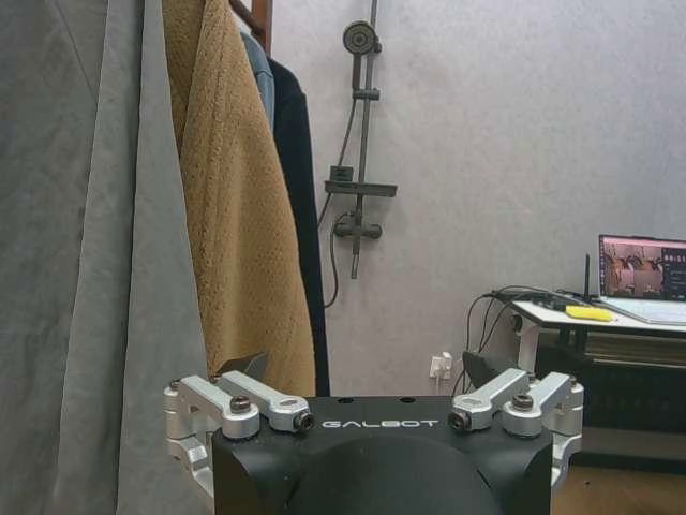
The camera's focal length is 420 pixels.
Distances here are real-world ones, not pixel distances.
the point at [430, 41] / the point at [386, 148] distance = 0.5m
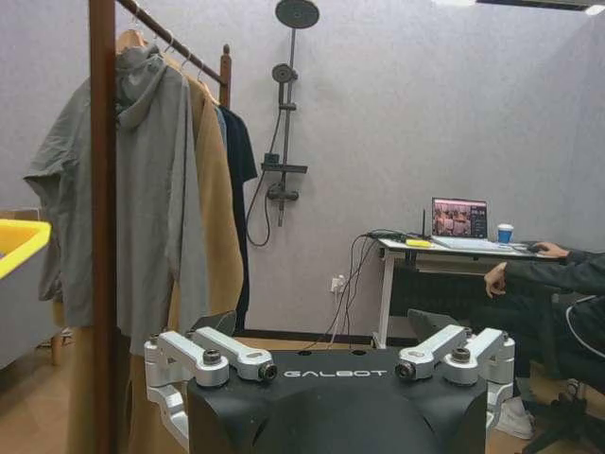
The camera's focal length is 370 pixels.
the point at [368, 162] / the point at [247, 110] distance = 0.8m
